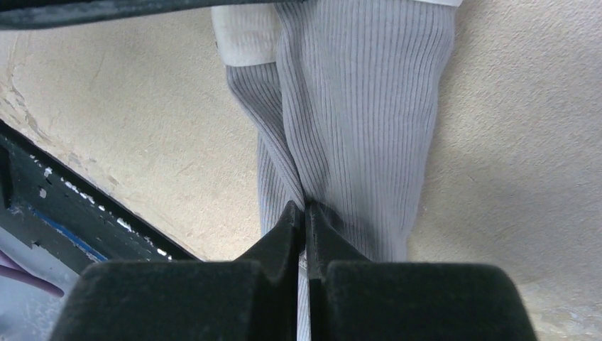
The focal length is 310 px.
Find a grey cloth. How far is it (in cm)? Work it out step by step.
Position in the image: (339, 102)
Opposite edges: (235, 96), (431, 137)
Span in the image = sqrt((431 - 235)^2 + (137 - 96)^2) = 200 px
True span: about 8.5 cm
Distance from the camera = focal length * true span / span in the image = 310 * 8.5 / 200 = 13.2 cm
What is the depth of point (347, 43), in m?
0.11
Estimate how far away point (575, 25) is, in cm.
9.1
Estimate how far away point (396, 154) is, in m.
0.12
